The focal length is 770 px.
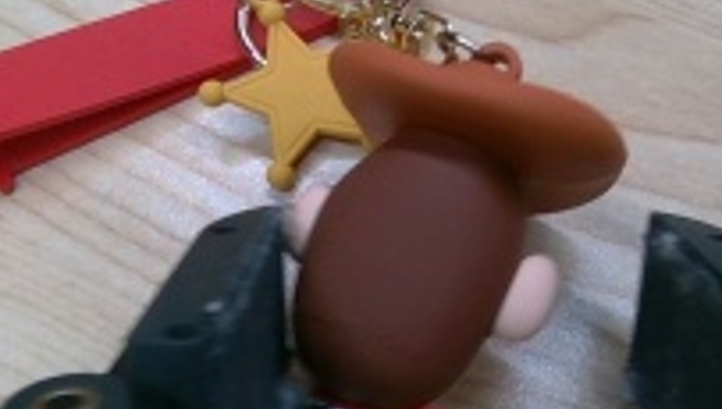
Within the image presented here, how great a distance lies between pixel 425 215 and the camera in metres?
0.086

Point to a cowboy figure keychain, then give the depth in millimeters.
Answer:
(414, 282), 84 millimeters

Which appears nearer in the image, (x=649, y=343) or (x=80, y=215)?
(x=649, y=343)

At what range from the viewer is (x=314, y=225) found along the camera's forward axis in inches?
3.56

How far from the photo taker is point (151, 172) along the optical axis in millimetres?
126

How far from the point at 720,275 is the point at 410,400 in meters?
0.035

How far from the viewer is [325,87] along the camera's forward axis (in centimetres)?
11.7

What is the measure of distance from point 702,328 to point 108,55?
0.320ft

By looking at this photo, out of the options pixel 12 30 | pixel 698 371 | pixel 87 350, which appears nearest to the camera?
pixel 698 371

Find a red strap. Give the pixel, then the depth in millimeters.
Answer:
(5,122), 119 millimeters

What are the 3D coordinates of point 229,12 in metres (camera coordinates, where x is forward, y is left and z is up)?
(0.133, 0.022, 0.032)

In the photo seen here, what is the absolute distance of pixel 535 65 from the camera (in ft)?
0.434

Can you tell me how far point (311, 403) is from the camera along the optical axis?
3.45 inches

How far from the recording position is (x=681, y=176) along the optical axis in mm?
120

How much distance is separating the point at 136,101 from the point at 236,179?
0.022 meters

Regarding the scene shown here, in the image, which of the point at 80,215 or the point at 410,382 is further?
the point at 80,215

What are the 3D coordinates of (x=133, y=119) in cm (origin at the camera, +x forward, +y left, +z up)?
(13.0, 3.7, 1.4)

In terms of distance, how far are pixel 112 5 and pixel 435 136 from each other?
0.082 meters

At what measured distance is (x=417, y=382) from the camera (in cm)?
8.3
